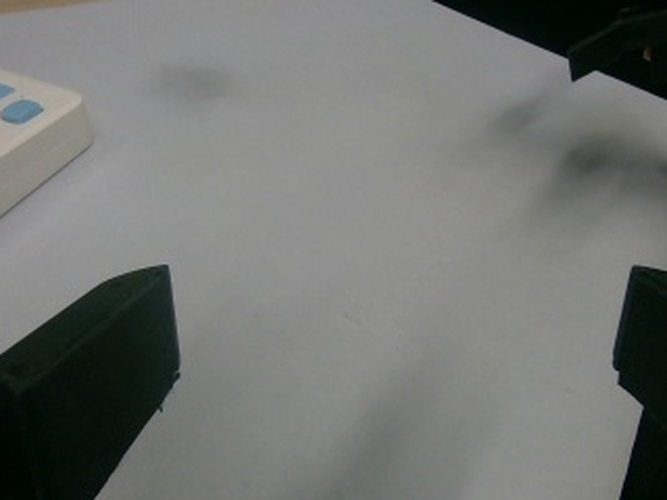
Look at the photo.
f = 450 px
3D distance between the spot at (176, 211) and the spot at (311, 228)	7.2 cm.
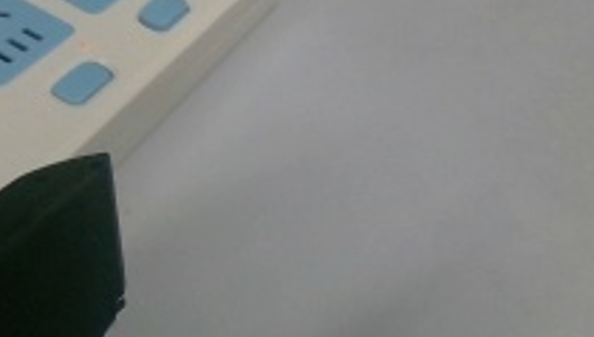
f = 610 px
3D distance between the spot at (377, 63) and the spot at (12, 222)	21.4 cm.
